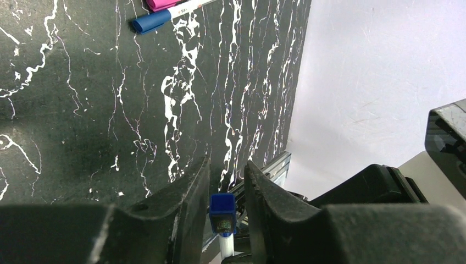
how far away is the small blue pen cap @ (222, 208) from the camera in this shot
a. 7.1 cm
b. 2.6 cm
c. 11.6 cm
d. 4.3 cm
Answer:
c.
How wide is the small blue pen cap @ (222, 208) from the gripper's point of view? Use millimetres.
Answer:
13 mm
